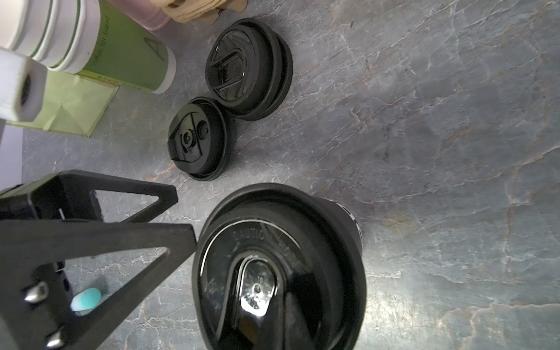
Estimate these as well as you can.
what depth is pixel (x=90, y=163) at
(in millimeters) roughly 407 millimetres
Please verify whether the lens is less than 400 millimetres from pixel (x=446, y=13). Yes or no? yes
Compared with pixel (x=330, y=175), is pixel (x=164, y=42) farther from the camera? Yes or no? yes
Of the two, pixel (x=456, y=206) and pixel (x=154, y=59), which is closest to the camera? pixel (x=456, y=206)
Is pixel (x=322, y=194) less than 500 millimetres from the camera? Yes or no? yes
